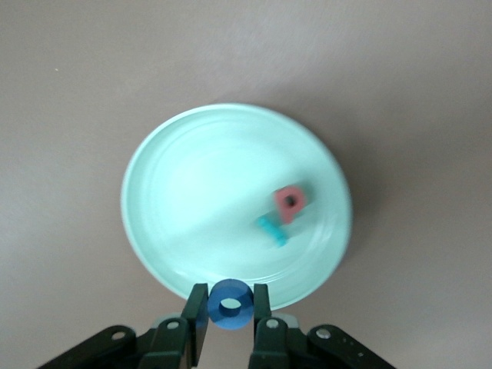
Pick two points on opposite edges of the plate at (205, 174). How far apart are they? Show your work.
Real size ≈ 19.3 cm
Edges: (122, 189), (350, 217)
Apparent size = sqrt((350 - 122)^2 + (217 - 189)^2) = 230 px
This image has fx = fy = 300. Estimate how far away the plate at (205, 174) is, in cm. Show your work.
Distance = focal length * real size / apparent size = 300 * 19.3 / 230 = 25.2 cm
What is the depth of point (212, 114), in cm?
23.2
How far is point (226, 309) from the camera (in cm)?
15.6
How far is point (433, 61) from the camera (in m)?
0.22
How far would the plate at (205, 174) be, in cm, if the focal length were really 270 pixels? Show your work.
Distance = focal length * real size / apparent size = 270 * 19.3 / 230 = 22.7 cm
